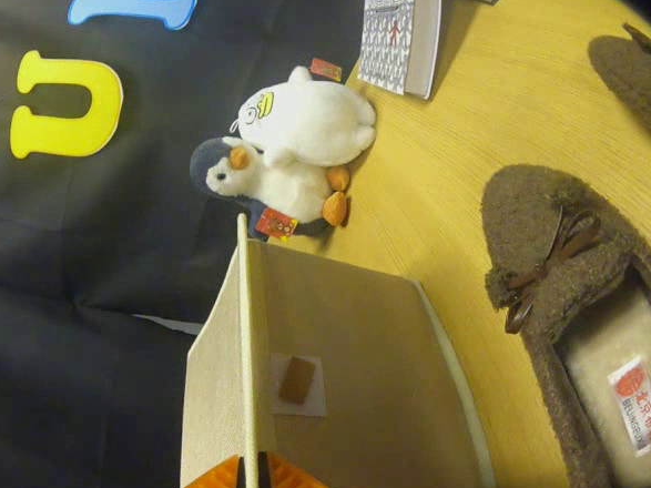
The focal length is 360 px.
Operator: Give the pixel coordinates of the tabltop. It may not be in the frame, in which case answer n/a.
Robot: (509, 111)
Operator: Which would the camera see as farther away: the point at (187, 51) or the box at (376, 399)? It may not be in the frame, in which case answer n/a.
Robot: the point at (187, 51)
